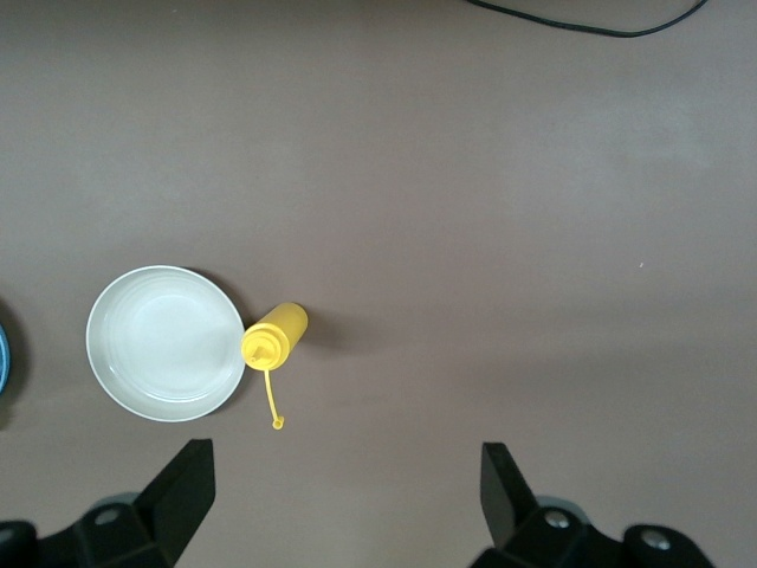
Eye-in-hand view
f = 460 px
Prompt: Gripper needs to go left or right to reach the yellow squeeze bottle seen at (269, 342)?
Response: left

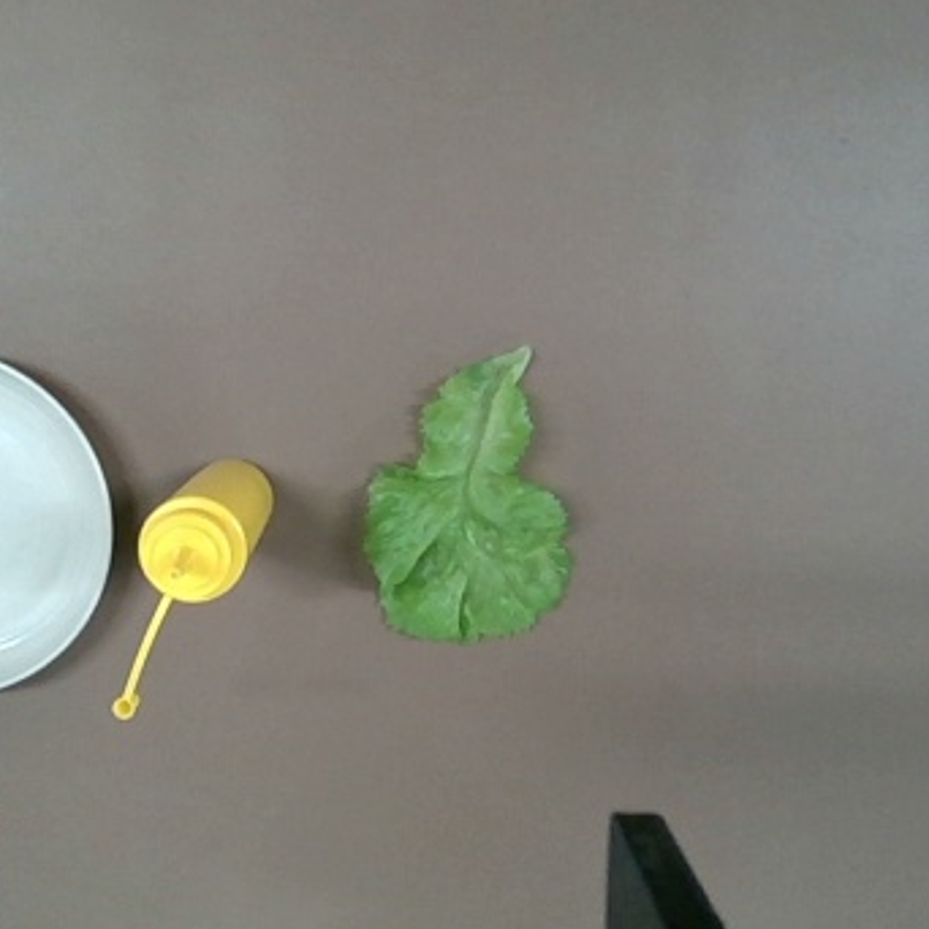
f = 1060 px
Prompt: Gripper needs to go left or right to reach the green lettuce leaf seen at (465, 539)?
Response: right

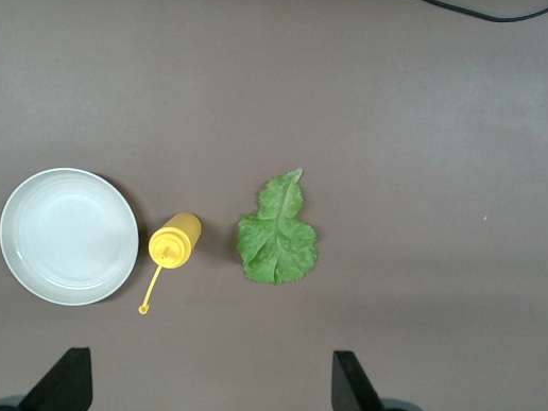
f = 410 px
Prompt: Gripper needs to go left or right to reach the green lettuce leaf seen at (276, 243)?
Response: right

